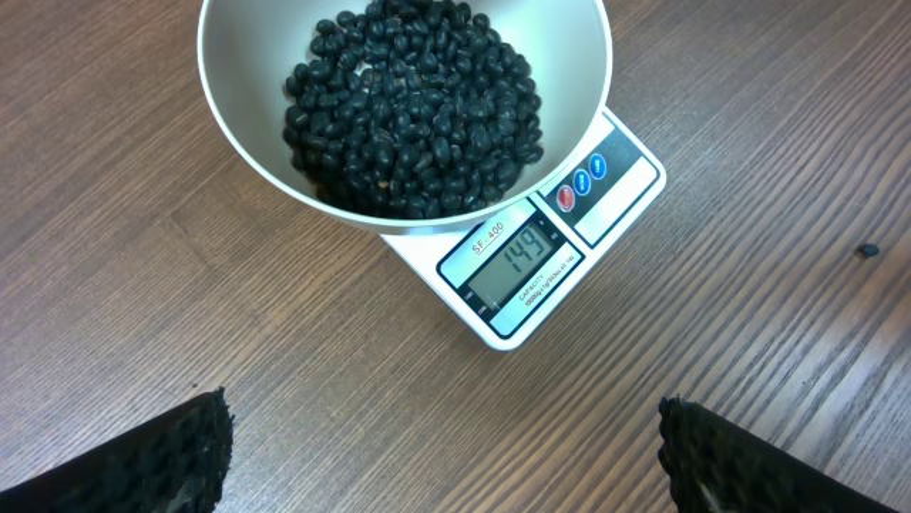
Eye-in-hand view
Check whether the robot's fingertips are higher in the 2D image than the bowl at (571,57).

no

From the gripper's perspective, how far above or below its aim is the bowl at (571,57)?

up by 61 millimetres

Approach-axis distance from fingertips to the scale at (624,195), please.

191 millimetres

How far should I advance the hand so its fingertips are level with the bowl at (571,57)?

171 millimetres

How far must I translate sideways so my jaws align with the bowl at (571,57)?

right by 56 millimetres

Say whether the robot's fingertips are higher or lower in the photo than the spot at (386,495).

higher

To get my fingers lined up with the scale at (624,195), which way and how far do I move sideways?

right by 99 millimetres

